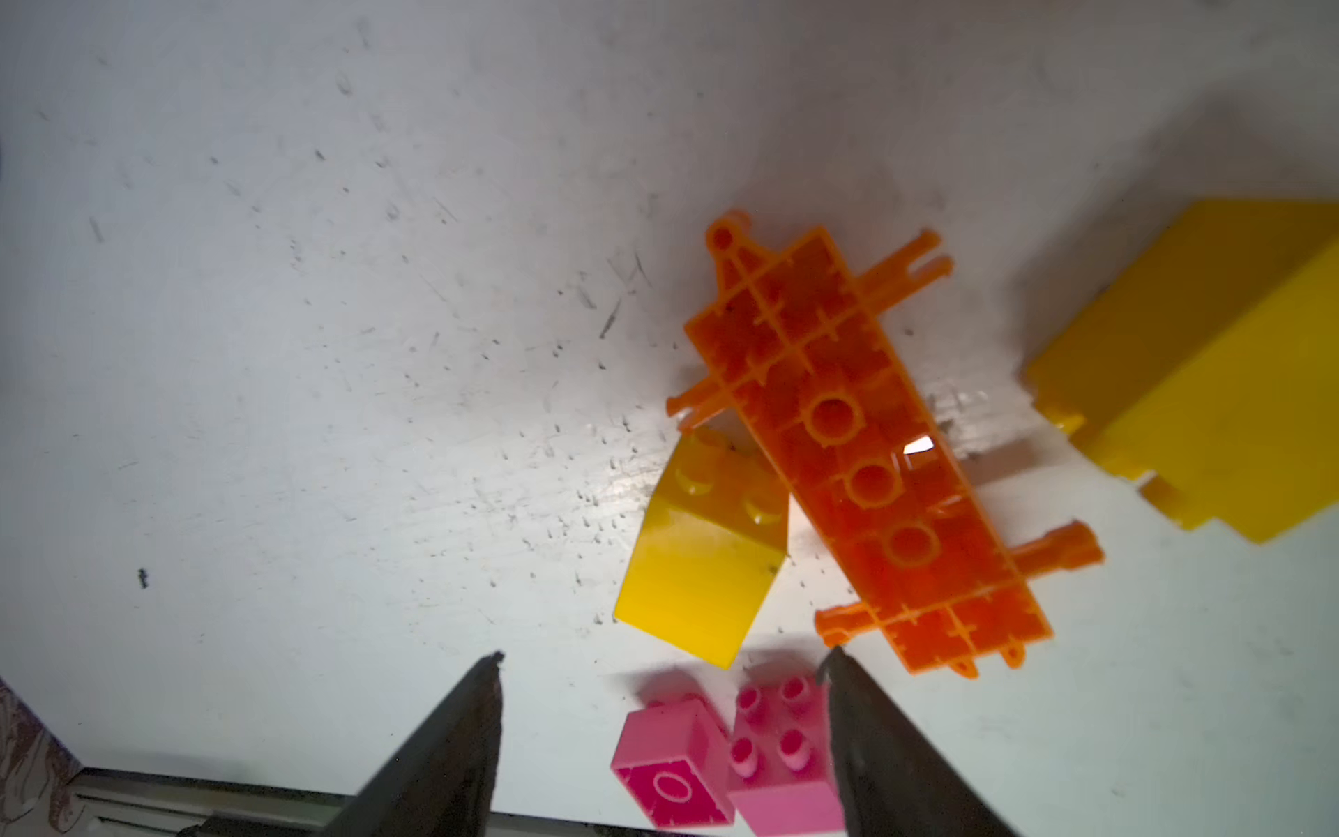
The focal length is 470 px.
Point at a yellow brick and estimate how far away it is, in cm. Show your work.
Pixel: (708, 553)
Endpoints: (665, 640), (751, 457)
Apparent size = sqrt((751 - 665)^2 + (640 - 457)^2) = 202 px
Physical size: about 4.8 cm
Depth = focal length * physical size / apparent size = 470 * 4.8 / 202 = 11.2 cm
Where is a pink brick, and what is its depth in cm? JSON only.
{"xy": [671, 757], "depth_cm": 14.8}
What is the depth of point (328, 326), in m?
0.15
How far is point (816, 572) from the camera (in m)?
0.14
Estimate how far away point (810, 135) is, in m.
0.10
